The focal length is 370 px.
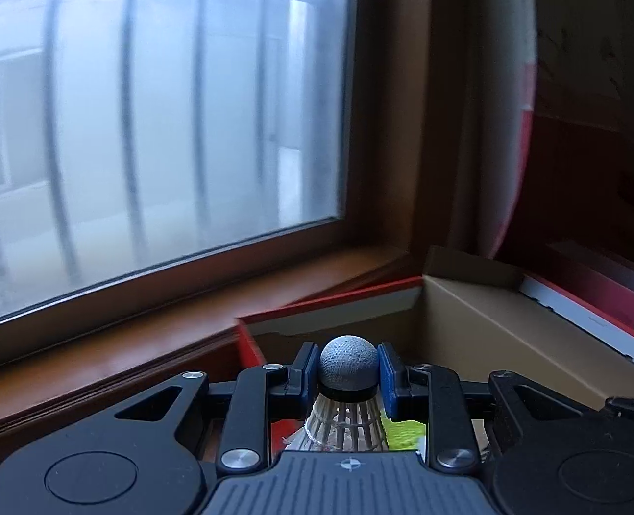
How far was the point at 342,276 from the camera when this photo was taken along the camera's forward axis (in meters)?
0.50

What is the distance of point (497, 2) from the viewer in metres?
0.41

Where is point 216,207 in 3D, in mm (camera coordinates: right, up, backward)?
(-168, 83, -597)

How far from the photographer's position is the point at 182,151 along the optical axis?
1.730 feet

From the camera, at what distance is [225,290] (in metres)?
0.46

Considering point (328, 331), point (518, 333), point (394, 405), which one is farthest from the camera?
point (328, 331)

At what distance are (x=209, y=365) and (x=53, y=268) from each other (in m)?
0.30

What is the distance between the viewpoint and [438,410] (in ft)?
0.24

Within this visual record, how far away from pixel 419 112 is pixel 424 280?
0.800 feet

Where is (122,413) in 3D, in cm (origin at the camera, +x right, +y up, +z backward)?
(-4.8, -3.7, -7.4)

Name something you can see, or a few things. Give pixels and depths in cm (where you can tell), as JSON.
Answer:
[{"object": "shuttlecock", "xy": [347, 364], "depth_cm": 12.0}, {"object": "window", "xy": [146, 124]}, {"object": "open cardboard box", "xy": [514, 320]}]

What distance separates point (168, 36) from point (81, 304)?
389mm

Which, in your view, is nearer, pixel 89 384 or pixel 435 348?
pixel 89 384

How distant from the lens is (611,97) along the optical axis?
499 mm

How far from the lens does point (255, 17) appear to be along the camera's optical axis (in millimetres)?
513

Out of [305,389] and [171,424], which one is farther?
[305,389]

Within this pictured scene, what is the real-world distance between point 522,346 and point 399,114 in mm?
375

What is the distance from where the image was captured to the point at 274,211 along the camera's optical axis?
0.68 meters
